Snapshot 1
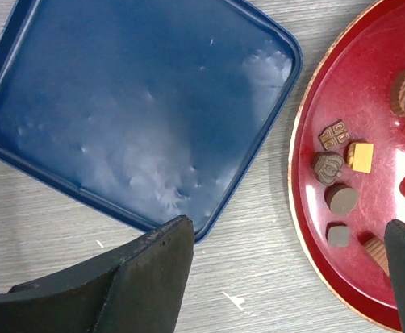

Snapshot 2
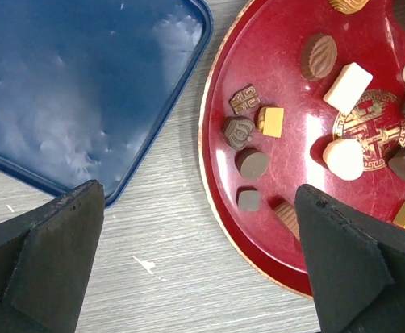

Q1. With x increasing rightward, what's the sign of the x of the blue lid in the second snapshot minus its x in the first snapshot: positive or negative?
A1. negative

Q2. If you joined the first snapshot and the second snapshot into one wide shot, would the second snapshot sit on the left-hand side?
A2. no

